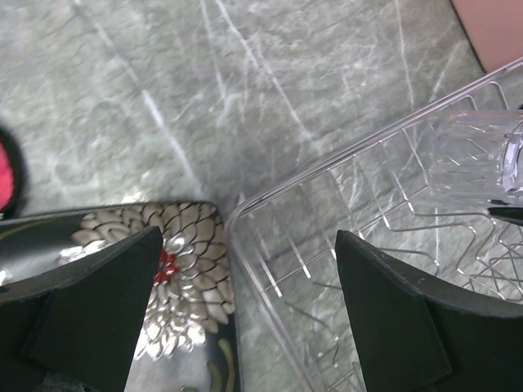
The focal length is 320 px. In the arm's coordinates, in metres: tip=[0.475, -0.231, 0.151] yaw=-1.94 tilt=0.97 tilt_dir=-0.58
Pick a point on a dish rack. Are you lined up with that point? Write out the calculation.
Dish rack: pixel (368, 191)
Where the gripper would land if lowered vertically: (214, 227)
Gap right in the image ≈ 0.155 m
Gap up in the image ≈ 0.034 m
Image right, in the arm's axes = (cos(yaw), sin(yaw)) = (cos(-1.94), sin(-1.94)) = (-0.361, -0.933)
Image up, in the arm's axes = (-sin(yaw), cos(yaw)) = (0.933, -0.361)
Move = gap right × image right + gap up × image up = 0.155 × (-0.361, -0.933) + 0.034 × (0.933, -0.361) = (-0.024, -0.157) m
New position = tip + move = (0.475, -0.231) + (-0.024, -0.157) = (0.451, -0.388) m
Distance to move = √((-0.024)² + (-0.157)²) = 0.159 m
Lined up (within 0.02 m)? 0.159 ≥ 0.02, so no
